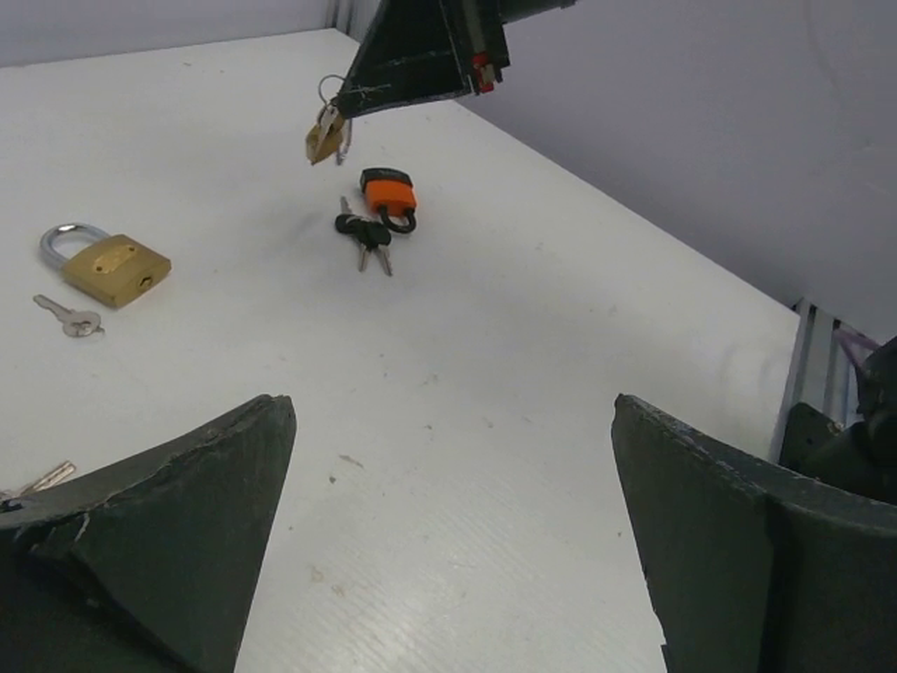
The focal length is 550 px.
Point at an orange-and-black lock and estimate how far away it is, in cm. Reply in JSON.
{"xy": [387, 188], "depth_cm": 48.4}
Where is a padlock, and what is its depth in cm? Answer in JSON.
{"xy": [114, 269], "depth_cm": 33.9}
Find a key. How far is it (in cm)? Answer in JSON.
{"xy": [79, 323], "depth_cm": 32.2}
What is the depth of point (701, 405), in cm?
44.8
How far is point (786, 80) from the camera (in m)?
0.551
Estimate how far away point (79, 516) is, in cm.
6.9
